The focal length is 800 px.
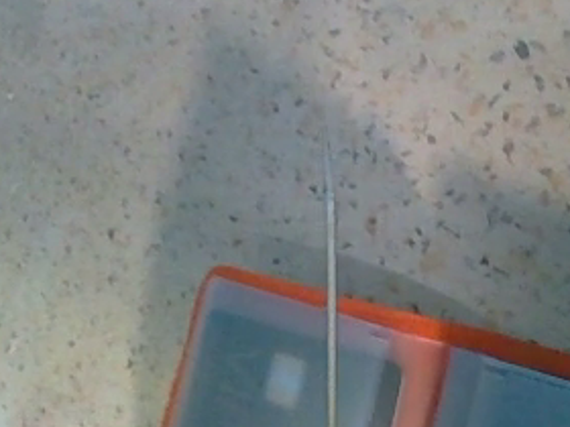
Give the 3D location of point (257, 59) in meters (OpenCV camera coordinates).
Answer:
(-0.008, -0.045, 0.234)

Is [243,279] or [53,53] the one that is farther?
[53,53]

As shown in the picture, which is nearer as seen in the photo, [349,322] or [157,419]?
[349,322]

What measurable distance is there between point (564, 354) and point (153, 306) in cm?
13.6

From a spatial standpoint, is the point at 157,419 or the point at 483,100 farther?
the point at 157,419

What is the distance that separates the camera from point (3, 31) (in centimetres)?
38.0

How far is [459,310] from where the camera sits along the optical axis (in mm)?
165

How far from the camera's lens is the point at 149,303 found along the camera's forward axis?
24.6 cm

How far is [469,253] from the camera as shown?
0.545 feet

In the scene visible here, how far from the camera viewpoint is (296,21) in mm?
225

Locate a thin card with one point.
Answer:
[330, 320]

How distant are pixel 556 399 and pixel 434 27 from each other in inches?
3.62

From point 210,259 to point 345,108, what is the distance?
0.060 metres

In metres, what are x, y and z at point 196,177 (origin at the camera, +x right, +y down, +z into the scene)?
(-0.026, -0.011, 0.243)

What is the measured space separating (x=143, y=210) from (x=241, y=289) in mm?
69

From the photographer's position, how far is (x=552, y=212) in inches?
6.07

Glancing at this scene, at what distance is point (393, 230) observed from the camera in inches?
7.17

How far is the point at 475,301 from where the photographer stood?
0.533 feet
